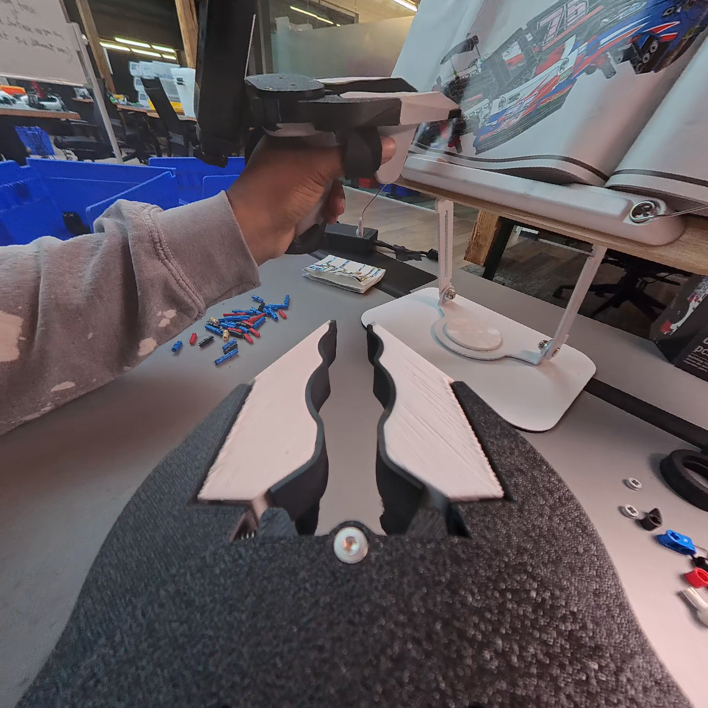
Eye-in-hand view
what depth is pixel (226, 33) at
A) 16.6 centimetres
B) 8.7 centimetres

A) 16.6 centimetres

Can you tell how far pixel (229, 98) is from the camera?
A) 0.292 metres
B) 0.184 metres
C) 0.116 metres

B) 0.184 metres

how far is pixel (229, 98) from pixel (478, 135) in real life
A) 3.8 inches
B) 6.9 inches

B) 6.9 inches

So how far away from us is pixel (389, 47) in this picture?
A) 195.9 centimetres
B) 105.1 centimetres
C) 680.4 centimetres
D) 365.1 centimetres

D) 365.1 centimetres

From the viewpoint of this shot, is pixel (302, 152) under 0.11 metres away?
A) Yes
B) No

B) No

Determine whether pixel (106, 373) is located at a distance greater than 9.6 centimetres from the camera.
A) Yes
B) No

A) Yes

